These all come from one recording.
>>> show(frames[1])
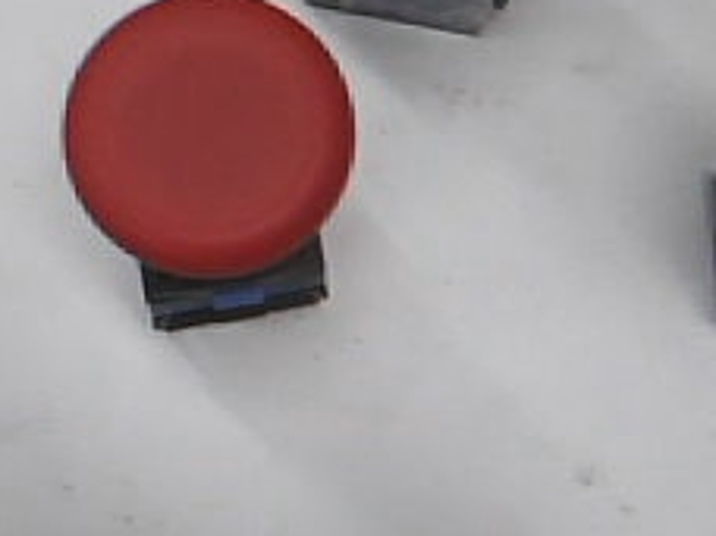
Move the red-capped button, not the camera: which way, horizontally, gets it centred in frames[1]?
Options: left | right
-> right
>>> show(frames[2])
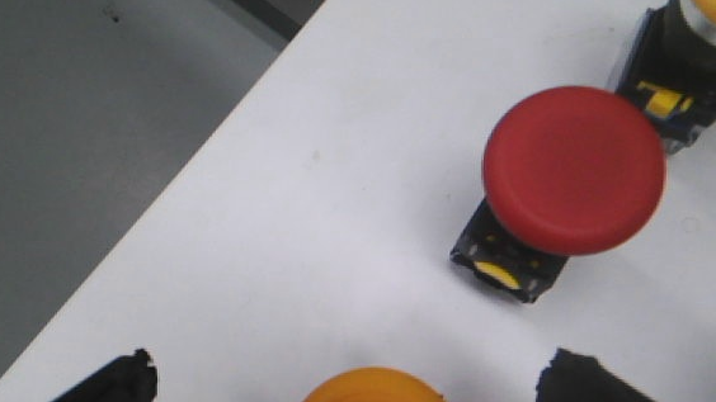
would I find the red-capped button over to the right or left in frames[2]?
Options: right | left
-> right
